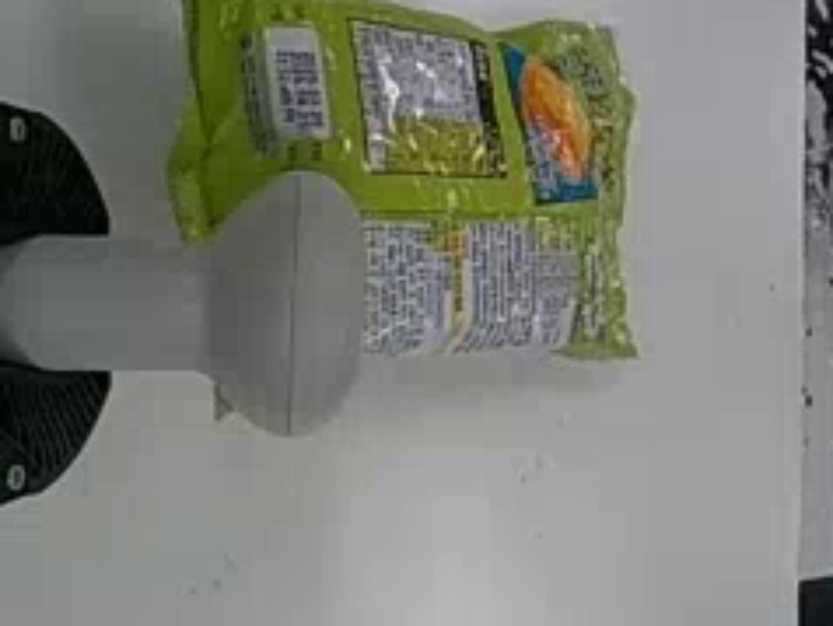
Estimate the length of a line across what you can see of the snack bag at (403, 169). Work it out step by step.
Physical size ≈ 13.2 cm
Edge pixels: (398, 355), (408, 9)
Size in pixels = sqrt((408 - 398)^2 + (355 - 9)^2) = 346 px
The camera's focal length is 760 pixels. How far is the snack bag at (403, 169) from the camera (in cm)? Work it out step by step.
Distance from the camera = focal length * physical size / size in pixels = 760 * 13.2 / 346 = 29.0 cm
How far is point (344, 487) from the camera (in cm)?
32.6
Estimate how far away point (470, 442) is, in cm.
35.8
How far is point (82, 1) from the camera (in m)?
0.284
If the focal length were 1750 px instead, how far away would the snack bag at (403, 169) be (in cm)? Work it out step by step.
Distance from the camera = focal length * physical size / size in pixels = 1750 * 13.2 / 346 = 66.8 cm
